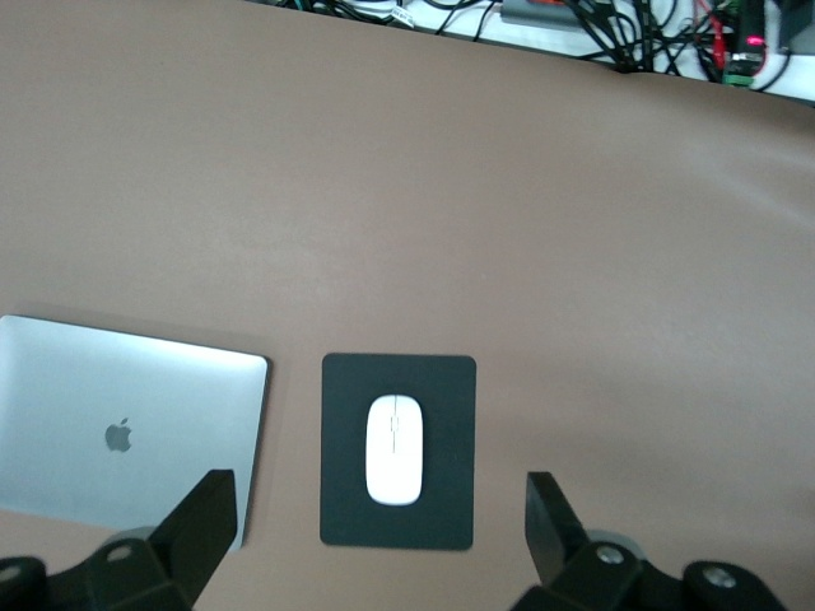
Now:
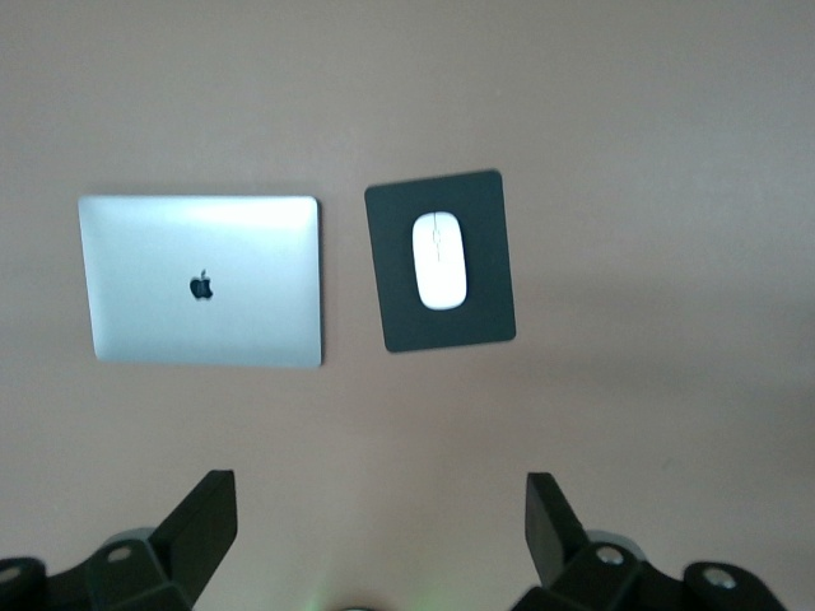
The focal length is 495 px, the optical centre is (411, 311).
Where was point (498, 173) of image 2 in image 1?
[472, 360]
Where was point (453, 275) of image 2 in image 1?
[408, 470]
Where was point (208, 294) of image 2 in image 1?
[124, 447]
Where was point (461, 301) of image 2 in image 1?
[414, 499]
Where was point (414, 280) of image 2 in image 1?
[363, 468]
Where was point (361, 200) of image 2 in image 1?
[318, 366]
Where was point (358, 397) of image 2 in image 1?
[278, 593]
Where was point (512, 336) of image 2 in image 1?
[468, 546]
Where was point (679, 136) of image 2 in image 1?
[672, 350]
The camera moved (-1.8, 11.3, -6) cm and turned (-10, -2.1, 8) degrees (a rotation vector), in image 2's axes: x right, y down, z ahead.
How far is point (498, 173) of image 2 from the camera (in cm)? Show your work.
In image 1: (472, 360)
Lens distortion: small
With the camera's turn undone = (472, 360) rotated by (10, 2.1, -8) degrees = (491, 263)
Parallax in y = 263 - 173 = 90 px
Pixels from centre = 263 - 311 = -48 px
Depth = (focal length * move down - pixels from centre * move ahead) / parallax = (495 * 11.3 - (-48) * (-6)) / 90 = (5593.5 - 288) / 90 = 5305.5 / 90 = 59.0 cm
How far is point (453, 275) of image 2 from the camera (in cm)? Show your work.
In image 1: (408, 470)
Lens distortion: small
With the camera's turn undone = (408, 470) rotated by (10, 2.1, -8) degrees = (441, 377)
Parallax in y = 377 - 275 = 102 px
Pixels from centre = 377 - 311 = 66 px
Depth = (focal length * move down - pixels from centre * move ahead) / parallax = (495 * 11.3 - 66 * (-6)) / 102 = (5593.5 - (-396)) / 102 = 5989.5 / 102 = 58.7 cm
